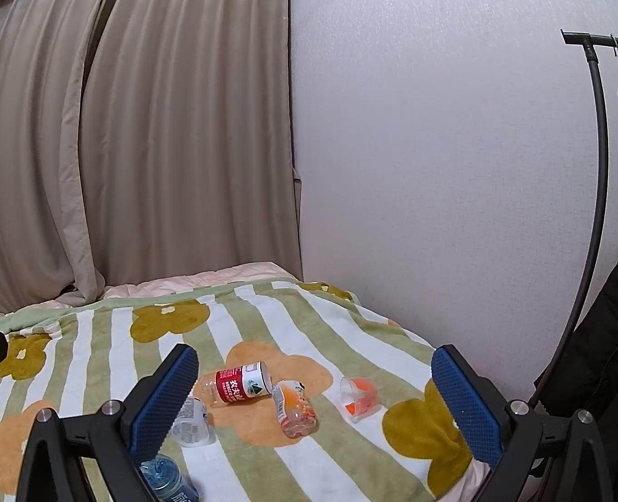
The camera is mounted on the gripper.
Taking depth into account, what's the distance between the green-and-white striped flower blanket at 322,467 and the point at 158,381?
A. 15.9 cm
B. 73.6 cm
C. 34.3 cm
C.
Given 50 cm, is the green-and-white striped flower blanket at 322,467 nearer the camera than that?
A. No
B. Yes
B.
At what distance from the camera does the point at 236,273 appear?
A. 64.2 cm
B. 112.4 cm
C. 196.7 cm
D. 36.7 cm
B.
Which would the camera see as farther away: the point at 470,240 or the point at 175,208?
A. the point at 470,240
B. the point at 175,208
B.
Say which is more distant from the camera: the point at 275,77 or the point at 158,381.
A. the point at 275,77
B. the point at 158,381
A.
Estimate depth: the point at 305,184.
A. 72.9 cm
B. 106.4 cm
B.
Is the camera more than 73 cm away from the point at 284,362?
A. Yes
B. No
B.
